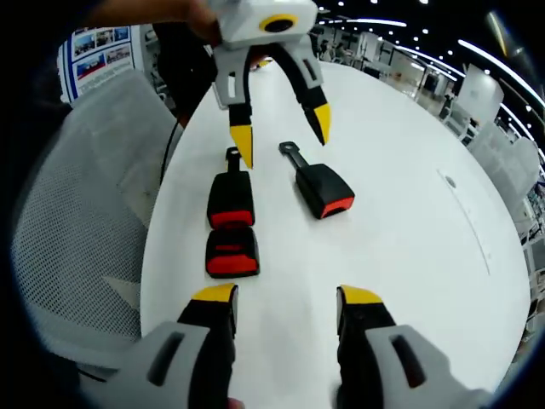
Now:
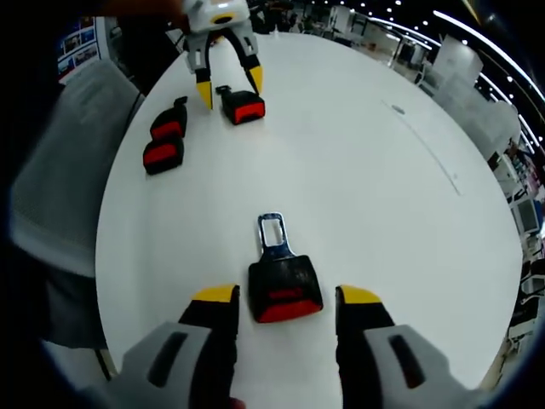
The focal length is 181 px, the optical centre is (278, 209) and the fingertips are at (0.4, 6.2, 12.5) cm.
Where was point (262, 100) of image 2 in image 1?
[352, 192]
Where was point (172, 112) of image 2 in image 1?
[231, 179]
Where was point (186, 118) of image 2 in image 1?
[251, 194]
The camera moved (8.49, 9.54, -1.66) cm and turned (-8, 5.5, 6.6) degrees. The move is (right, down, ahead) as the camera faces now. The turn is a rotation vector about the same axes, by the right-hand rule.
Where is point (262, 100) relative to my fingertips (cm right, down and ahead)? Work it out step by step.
Match in image 1: (352, 192)
Lens distortion: too large to triangulate
Depth ≈ 21.7 cm
Right of the camera ≈ -2.2 cm
Down from the camera ≈ -15.0 cm
Offset = (right, down, depth) − fingertips = (-2.2, -15.0, 21.7) − (0.4, 6.2, 12.5) = (-2.6, -21.2, 9.2) cm
Would closing now pinch that exact spot? no
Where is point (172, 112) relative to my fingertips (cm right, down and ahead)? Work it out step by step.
Match in image 1: (231, 179)
Lens distortion: too large to triangulate
Depth ≈ 20.1 cm
Right of the camera ≈ -15.4 cm
Down from the camera ≈ -14.0 cm
Offset = (right, down, depth) − fingertips = (-15.4, -14.0, 20.1) − (0.4, 6.2, 12.5) = (-15.8, -20.2, 7.6) cm
Would closing now pinch that exact spot? no
